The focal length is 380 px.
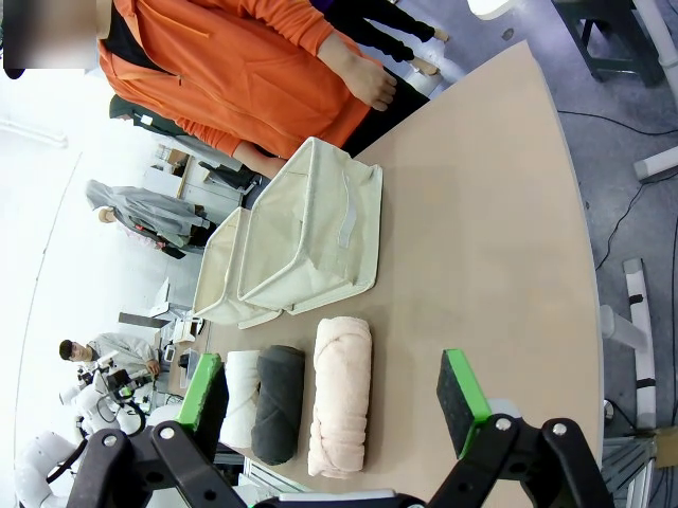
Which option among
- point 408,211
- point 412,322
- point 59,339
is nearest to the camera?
point 412,322

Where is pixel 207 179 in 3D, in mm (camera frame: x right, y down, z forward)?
(-1538, -960, 4197)

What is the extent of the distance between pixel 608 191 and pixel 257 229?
107.1 centimetres

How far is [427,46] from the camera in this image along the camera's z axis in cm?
207.8

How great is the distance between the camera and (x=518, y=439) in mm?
90

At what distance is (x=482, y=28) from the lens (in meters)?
1.682

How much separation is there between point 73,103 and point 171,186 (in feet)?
6.667

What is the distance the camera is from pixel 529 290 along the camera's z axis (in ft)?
1.141

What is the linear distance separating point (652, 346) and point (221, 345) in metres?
1.256

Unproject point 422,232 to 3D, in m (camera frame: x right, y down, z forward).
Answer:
(0.109, -0.040, 0.505)

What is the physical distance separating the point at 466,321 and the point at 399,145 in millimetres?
325

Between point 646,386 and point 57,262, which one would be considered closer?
point 646,386

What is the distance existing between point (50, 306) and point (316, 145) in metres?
5.484

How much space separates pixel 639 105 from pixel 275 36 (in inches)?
45.94

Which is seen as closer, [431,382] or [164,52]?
[431,382]

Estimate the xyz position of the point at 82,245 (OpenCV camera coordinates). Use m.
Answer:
(-3.751, -0.253, 4.713)

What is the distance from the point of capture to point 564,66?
1.224 m

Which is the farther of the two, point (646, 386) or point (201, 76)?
point (646, 386)

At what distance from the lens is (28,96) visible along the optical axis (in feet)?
12.330

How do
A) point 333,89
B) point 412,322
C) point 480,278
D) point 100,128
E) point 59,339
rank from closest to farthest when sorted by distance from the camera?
point 480,278
point 412,322
point 333,89
point 59,339
point 100,128

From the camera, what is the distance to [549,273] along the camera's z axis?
333 millimetres

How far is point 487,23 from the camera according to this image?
1653 mm

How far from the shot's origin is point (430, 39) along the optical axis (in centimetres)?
204.6
